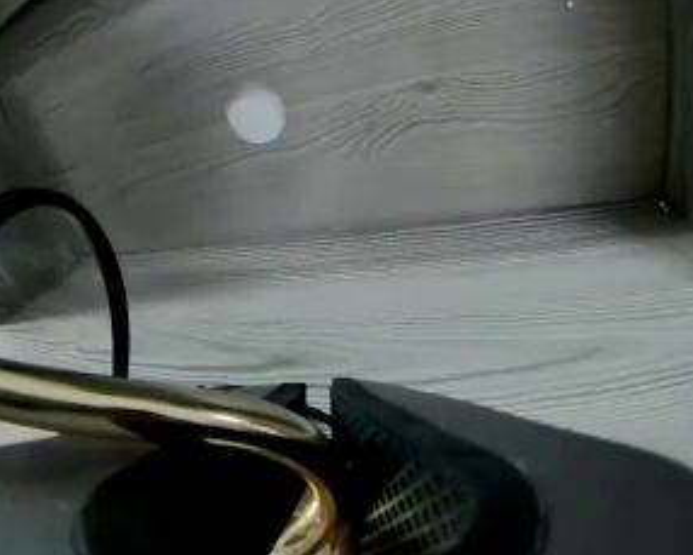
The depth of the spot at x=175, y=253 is 34.5 centimetres.
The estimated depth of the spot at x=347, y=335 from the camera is 20.5 centimetres.
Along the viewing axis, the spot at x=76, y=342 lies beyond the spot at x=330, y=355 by 5.6 centimetres.
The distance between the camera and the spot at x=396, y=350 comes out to 18.9 centimetres.
